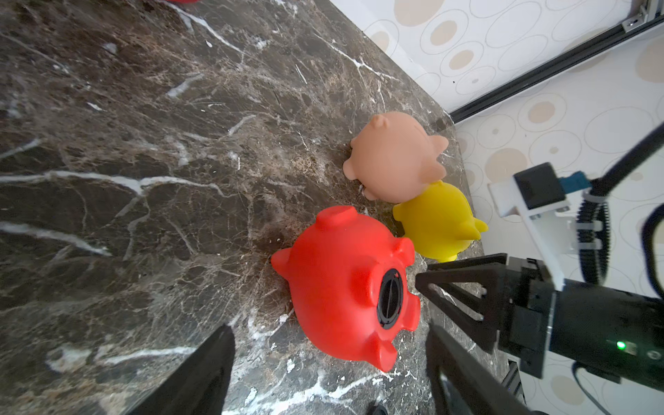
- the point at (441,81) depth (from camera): 68.3 cm.
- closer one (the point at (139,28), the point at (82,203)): The point at (82,203).
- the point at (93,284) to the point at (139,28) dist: 19.2 cm.
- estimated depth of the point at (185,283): 17.5 cm.
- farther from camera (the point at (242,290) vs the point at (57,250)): The point at (242,290).
